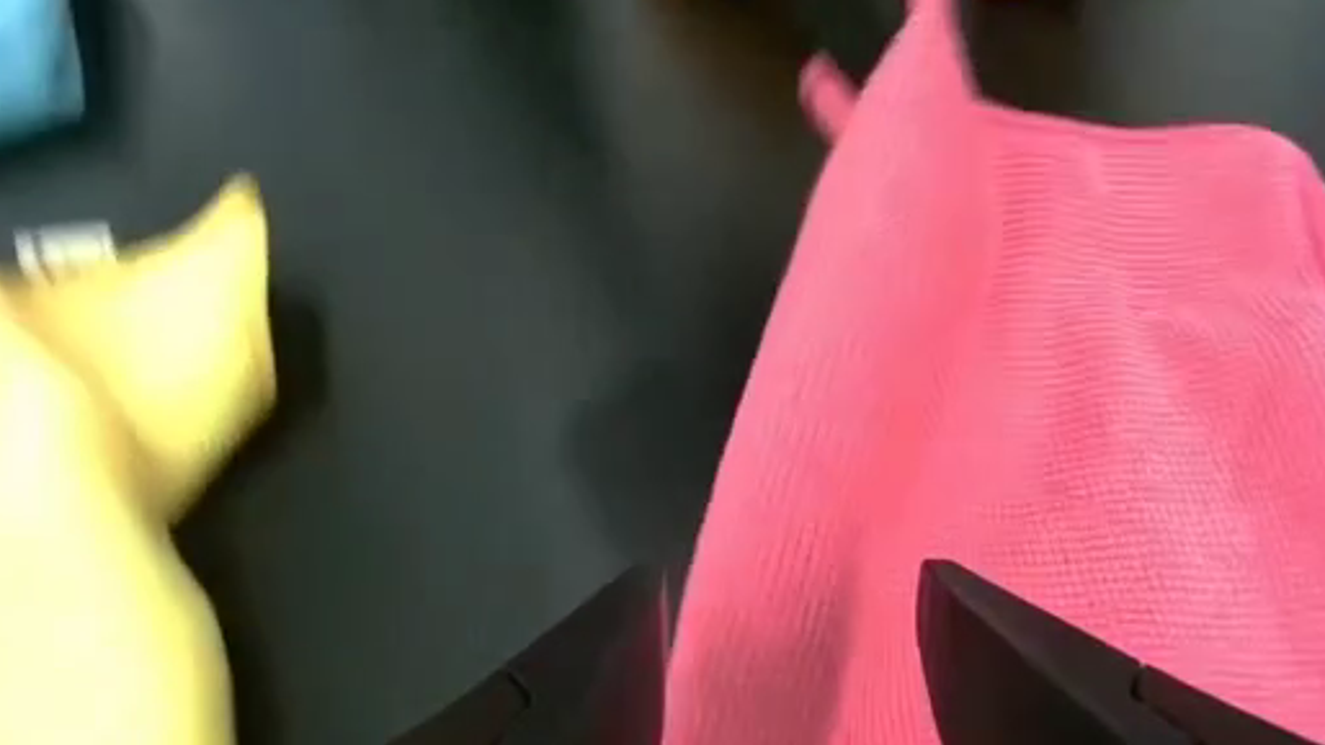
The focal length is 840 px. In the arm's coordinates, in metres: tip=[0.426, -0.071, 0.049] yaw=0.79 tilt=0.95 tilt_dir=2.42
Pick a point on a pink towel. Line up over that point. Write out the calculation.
Pink towel: at (1089, 398)
Spot straight below the gripper: (799, 626)
Gap right in the picture ≈ 0.055 m
Gap up in the picture ≈ 0.047 m
Picture right, in the arm's axes = (cos(yaw), sin(yaw)) = (cos(0.79), sin(0.79)) = (0.704, 0.710)
Picture up, in the arm's axes = (-sin(yaw), cos(yaw)) = (-0.710, 0.704)
Move = gap right · picture right + gap up · picture up = 0.055 · (0.704, 0.710) + 0.047 · (-0.710, 0.704) = (0.005, 0.072) m
New position = tip + move = (0.426, -0.071) + (0.005, 0.072) = (0.431, 0.001) m
Distance to move = √(0.005² + 0.072²) = 0.072 m
Already lined up (within 0.02 m)? 0.072 ≥ 0.02, so no
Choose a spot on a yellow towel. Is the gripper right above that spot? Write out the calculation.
Yellow towel: at (81, 385)
Spot straight below the gripper: (799, 626)
Gap right in the picture ≈ -0.159 m
Gap up in the picture ≈ 0.074 m
Picture right, in the arm's axes = (cos(yaw), sin(yaw)) = (cos(0.79), sin(0.79)) = (0.704, 0.710)
Picture up, in the arm's axes = (-sin(yaw), cos(yaw)) = (-0.710, 0.704)
Move = gap right · picture right + gap up · picture up = -0.159 · (0.704, 0.710) + 0.074 · (-0.710, 0.704) = (-0.164, -0.061) m
New position = tip + move = (0.426, -0.071) + (-0.164, -0.061) = (0.262, -0.132) m
Distance to move = √((-0.164)² + (-0.061)²) = 0.175 m
Lined up (within 0.02 m)? 0.175 ≥ 0.02, so no
